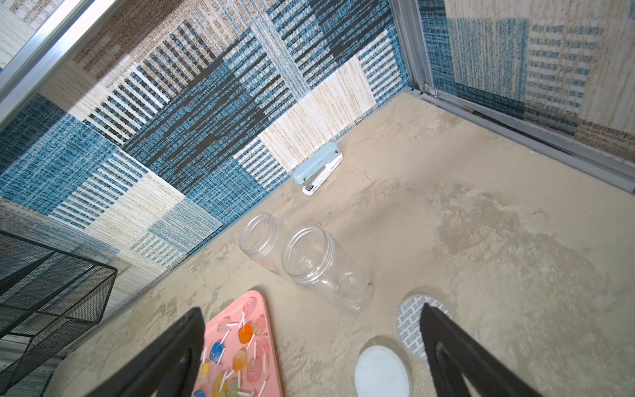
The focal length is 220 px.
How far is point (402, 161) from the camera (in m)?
0.369
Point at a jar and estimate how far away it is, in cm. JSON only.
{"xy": [318, 265], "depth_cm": 19.9}
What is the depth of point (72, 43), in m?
0.290
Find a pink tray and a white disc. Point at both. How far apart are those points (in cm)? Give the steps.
Pink tray: at (252, 296), depth: about 37.2 cm
White disc: at (382, 379), depth: about 21.6 cm
Difference across the image: about 16.9 cm
Depth difference = 37.2 - 21.6 = 15.6 cm
Straight-line distance = sqrt(difference across the image^2 + depth difference^2) = sqrt(16.9^2 + 15.6^2) = 23.0 cm
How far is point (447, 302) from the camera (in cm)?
23.1
